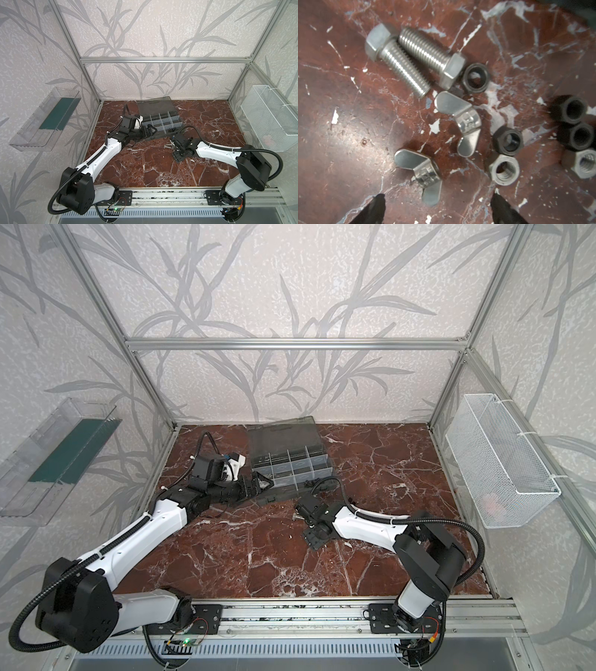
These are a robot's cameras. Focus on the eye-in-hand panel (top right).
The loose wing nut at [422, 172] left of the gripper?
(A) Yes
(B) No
A
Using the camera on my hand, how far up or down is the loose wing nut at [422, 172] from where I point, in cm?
up 0.7 cm
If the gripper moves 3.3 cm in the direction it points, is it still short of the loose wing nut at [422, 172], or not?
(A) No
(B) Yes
A
